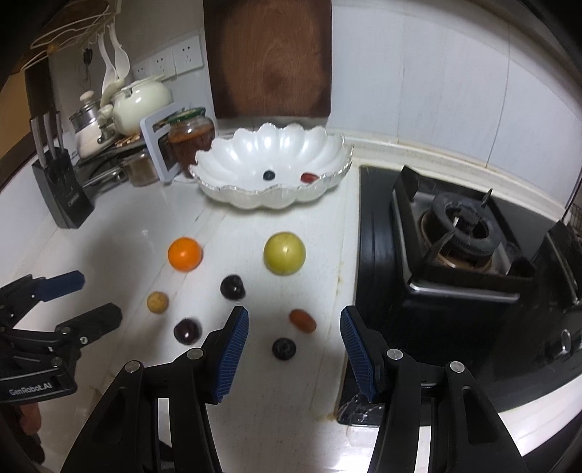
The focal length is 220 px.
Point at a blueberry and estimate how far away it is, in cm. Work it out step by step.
Pixel: (284, 348)
Edge pixels: (271, 349), (296, 349)
Size in the image = 296 - 271 = 25 px
Real size: about 2.2 cm
Depth = focal length * real size / size in the image = 220 * 2.2 / 25 = 19.4 cm
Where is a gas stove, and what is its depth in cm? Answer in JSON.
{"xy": [458, 247], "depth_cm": 22.1}
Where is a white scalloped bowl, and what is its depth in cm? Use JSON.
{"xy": [276, 153], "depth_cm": 45.2}
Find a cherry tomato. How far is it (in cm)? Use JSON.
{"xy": [303, 320], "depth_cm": 20.8}
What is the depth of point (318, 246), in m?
0.288
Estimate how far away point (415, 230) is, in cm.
22.9
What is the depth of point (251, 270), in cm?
26.8
